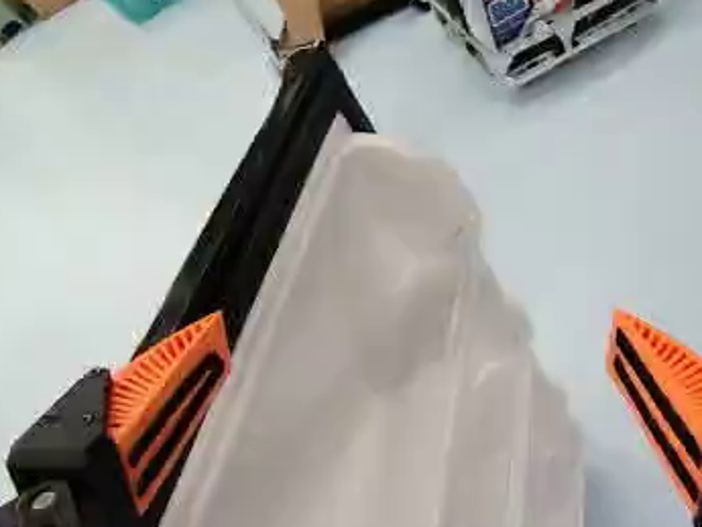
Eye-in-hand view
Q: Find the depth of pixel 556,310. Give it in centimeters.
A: It's 97.2 cm away.
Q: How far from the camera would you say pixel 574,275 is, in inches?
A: It's 39.2 in away.
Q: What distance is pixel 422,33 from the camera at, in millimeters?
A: Roughly 1816 mm.
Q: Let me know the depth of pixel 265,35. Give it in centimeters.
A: Close to 225.3 cm.
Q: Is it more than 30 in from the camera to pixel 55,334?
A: Yes.
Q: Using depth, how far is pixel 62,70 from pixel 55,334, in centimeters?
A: It comes to 291.4 cm.
